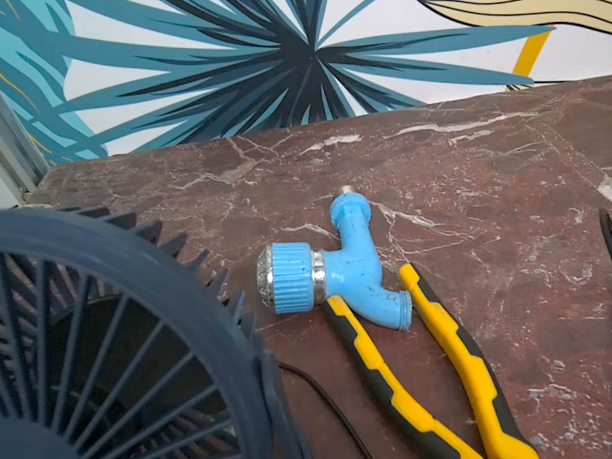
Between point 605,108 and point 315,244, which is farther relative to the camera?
point 605,108

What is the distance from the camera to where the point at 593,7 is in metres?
0.392

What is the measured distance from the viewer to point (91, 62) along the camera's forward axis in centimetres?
41.5

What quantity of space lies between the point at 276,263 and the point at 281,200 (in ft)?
0.376

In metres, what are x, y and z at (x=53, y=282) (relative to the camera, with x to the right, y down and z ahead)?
(-0.061, 0.013, 0.104)

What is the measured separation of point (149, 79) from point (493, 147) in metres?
0.317

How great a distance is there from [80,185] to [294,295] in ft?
0.896

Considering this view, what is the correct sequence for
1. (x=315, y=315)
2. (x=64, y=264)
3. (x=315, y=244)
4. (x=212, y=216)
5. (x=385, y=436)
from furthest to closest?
(x=212, y=216)
(x=315, y=244)
(x=315, y=315)
(x=385, y=436)
(x=64, y=264)

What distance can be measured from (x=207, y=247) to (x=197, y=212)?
4.4 centimetres

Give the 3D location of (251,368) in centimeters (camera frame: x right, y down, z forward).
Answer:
(-1.5, 3.6, 11.3)

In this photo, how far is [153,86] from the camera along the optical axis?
428mm

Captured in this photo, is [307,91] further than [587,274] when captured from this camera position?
Yes

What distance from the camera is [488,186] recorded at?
305 millimetres

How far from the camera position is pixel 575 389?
187 millimetres

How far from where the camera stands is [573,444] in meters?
0.169

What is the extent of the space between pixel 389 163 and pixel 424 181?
38 millimetres

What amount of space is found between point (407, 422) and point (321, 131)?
0.929 feet

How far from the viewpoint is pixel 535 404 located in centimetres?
18.5

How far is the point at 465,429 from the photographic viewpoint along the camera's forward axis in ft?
0.593

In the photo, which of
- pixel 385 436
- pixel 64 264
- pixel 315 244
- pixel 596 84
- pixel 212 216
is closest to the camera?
pixel 64 264

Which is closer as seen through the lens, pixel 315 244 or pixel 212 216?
pixel 315 244

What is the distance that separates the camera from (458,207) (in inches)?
11.57

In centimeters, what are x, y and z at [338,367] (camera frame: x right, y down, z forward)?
(1.7, 6.9, 21.7)
